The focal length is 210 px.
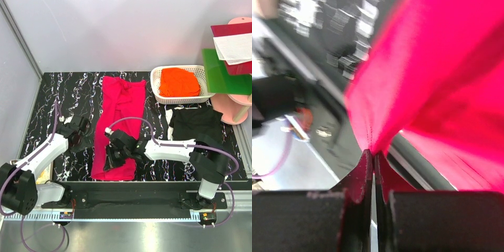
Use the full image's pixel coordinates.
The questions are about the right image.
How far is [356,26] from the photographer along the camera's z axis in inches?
8.01

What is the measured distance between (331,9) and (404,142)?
0.531ft

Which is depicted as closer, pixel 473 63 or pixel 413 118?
pixel 473 63

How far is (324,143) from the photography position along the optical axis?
313mm

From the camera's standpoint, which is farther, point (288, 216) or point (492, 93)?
point (492, 93)

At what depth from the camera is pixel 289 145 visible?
42.2 cm

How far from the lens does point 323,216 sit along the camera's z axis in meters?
0.03

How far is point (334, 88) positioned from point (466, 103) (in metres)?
0.17

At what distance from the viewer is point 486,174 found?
0.578 feet

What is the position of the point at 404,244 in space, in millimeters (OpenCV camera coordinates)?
(4, 17, 29)

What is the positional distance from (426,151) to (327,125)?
0.14m

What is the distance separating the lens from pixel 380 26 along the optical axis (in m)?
0.19

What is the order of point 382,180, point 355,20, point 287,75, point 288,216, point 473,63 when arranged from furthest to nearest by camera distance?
point 287,75
point 355,20
point 473,63
point 382,180
point 288,216

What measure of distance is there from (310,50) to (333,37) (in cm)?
5.2

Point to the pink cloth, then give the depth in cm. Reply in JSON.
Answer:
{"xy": [458, 79], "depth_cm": 15.6}

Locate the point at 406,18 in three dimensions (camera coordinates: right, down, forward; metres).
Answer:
(0.022, -0.080, 0.153)

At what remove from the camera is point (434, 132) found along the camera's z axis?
18.3 cm

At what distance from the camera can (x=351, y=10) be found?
0.20 metres
